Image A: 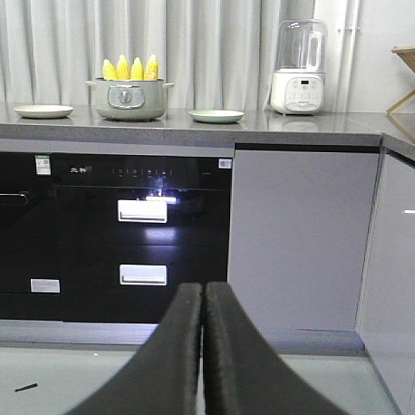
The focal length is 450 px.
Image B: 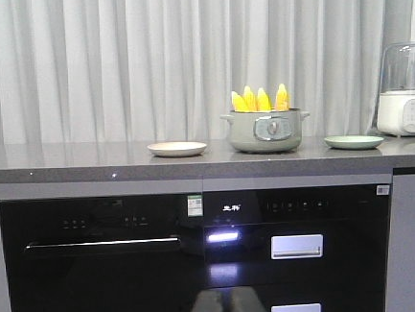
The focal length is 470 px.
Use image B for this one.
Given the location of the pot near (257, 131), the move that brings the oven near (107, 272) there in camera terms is 44.7 cm right, 42.7 cm up and 5.5 cm forward.
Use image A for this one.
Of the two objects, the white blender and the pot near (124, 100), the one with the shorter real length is the pot.
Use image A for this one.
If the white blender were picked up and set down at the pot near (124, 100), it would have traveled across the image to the left.
